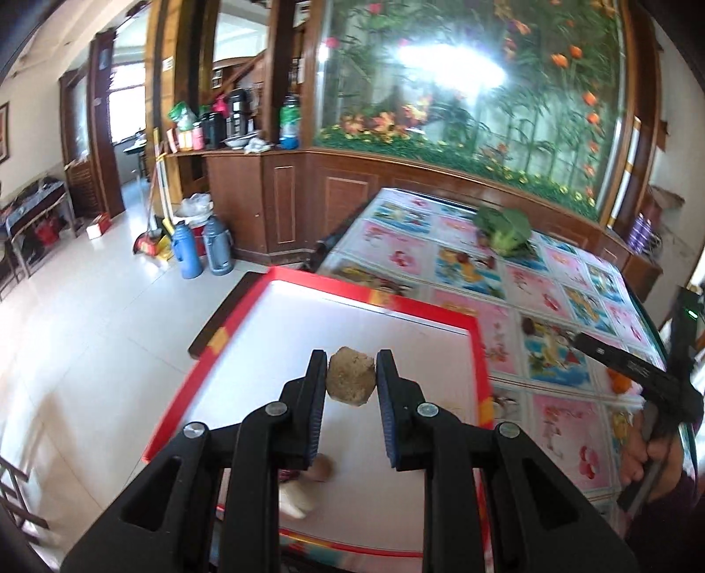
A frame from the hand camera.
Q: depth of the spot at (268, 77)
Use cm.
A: 108.9 centimetres
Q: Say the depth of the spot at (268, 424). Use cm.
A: 7.0 centimetres
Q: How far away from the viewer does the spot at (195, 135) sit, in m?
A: 1.239 metres
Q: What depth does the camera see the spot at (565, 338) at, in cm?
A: 31.9 centimetres
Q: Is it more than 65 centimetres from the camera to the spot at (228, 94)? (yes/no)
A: Yes
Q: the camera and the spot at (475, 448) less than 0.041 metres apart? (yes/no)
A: No
